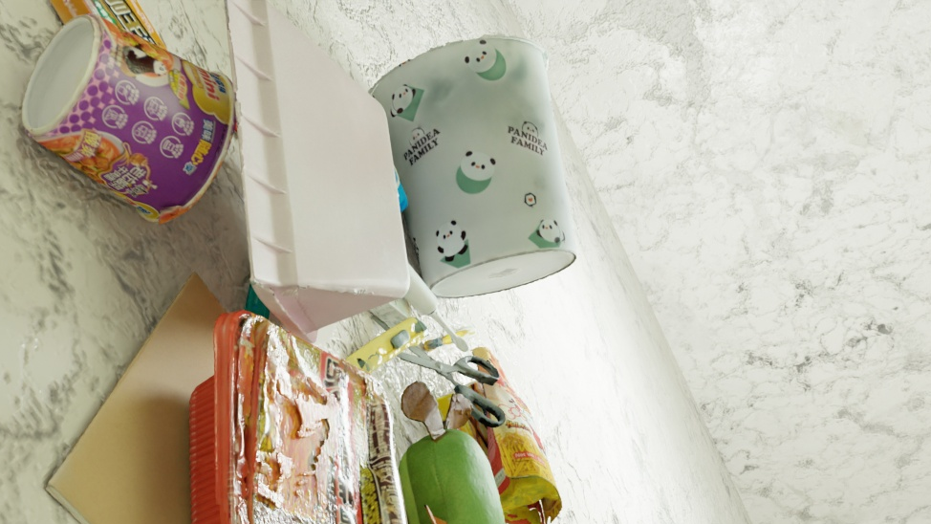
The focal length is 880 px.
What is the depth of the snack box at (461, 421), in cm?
101.1
